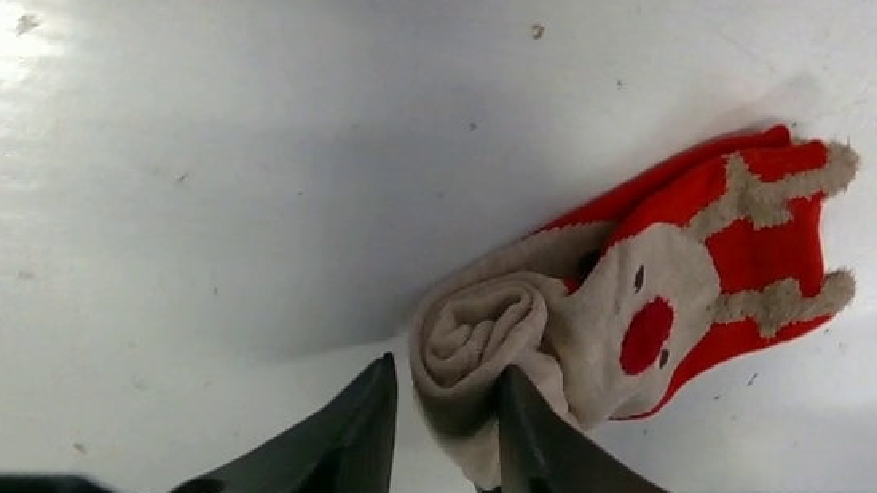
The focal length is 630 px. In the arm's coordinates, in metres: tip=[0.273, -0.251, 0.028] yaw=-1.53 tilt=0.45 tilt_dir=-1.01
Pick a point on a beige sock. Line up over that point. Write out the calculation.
Beige sock: at (649, 299)
Going straight down, the gripper lands at: (448, 375)
Offset right in the image: about 0.056 m
Offset up in the image: about 0.006 m
Image right, in the arm's axes = (cos(yaw), sin(yaw)) = (cos(-1.53), sin(-1.53)) = (0.041, -0.999)
Image up, in the arm's axes = (-sin(yaw), cos(yaw)) = (0.999, 0.041)
Move = offset right * image right + offset up * image up = 0.056 * (0.041, -0.999) + 0.006 * (0.999, 0.041) = (0.008, -0.056) m
Target = tip + move = (0.273, -0.251) + (0.008, -0.056) = (0.281, -0.307) m
Length of the move = sqrt(0.008^2 + (-0.056)^2) = 0.057 m
Lined up already (within 0.02 m)? 0.057 >= 0.02, so no
